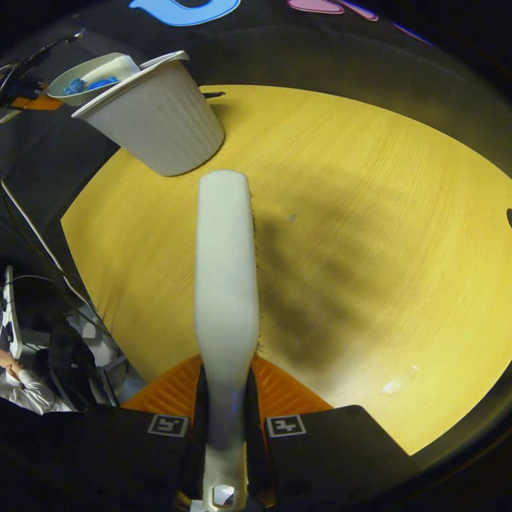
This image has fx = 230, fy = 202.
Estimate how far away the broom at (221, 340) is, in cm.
10.3
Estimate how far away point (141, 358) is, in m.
0.257
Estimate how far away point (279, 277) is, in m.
0.221
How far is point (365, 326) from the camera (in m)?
0.170
